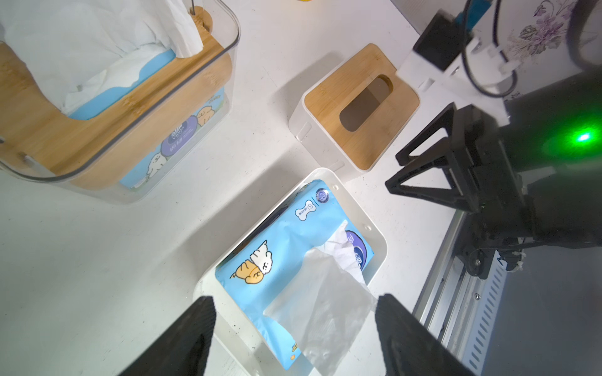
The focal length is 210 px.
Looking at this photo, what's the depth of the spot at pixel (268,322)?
17.8 cm
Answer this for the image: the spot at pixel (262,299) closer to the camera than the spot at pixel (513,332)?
yes
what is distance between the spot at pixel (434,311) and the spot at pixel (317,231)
25.5 cm
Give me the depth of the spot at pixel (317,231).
20.5 cm
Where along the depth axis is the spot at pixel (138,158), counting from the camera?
17.2 cm
